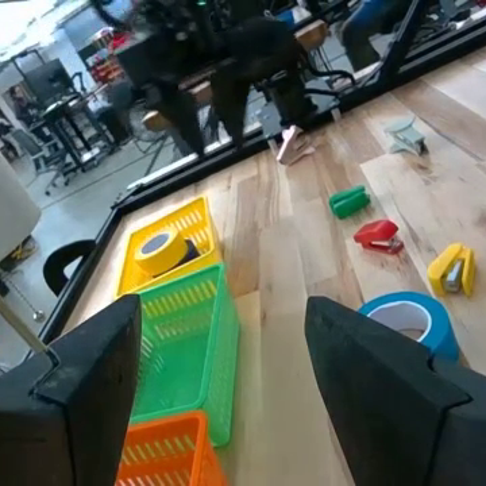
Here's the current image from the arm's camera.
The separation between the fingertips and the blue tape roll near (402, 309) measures 0.22 meters.
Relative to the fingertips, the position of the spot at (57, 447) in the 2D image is lower.
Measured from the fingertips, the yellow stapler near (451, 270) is 0.26 meters away.
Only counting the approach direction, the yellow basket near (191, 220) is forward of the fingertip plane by 0.43 meters.
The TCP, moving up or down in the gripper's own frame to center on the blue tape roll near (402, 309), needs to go 0.08 meters down.
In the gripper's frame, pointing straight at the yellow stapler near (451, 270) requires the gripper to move down.
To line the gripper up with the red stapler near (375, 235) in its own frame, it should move 0.15 meters right and 0.06 meters down.
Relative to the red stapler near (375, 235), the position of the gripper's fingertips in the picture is lower.
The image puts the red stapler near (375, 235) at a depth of 0.37 meters.
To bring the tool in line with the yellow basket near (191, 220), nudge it left.
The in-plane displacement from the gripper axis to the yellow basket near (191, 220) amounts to 0.01 meters left and 0.10 meters down.
